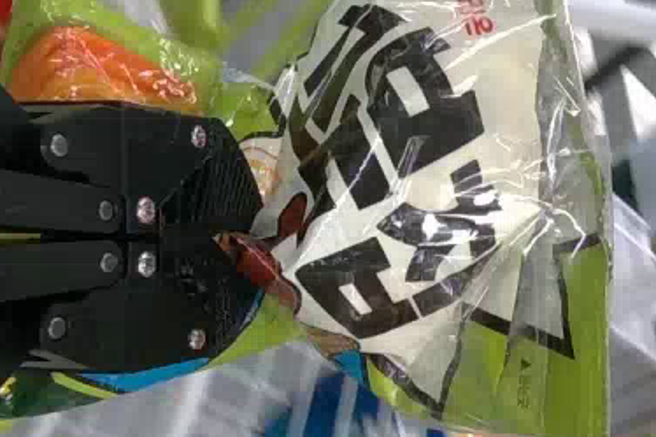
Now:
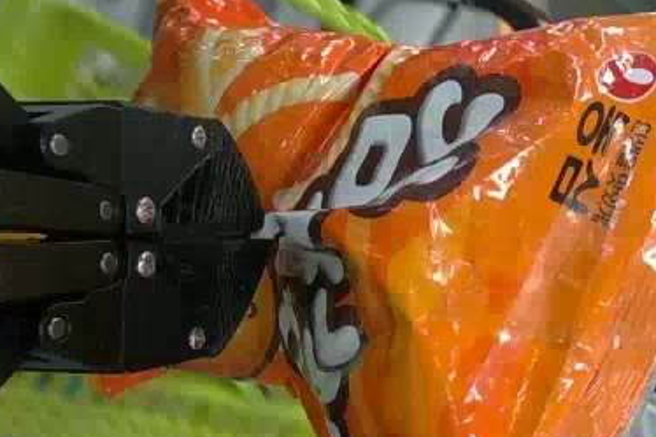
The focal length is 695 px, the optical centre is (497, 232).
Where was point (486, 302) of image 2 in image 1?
hidden
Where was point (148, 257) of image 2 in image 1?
on the gripper
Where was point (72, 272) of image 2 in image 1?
on the gripper
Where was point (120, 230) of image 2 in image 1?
on the gripper
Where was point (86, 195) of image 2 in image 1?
on the gripper
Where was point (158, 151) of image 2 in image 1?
on the gripper
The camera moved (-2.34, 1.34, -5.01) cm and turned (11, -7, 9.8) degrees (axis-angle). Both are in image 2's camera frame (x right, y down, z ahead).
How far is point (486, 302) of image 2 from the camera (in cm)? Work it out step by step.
Same point in image 1: hidden, so can't triangulate
Depth: about 14.0 cm
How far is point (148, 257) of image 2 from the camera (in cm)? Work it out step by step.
Same point in image 1: it moves with the camera, so can't triangulate
Depth: about 13.2 cm
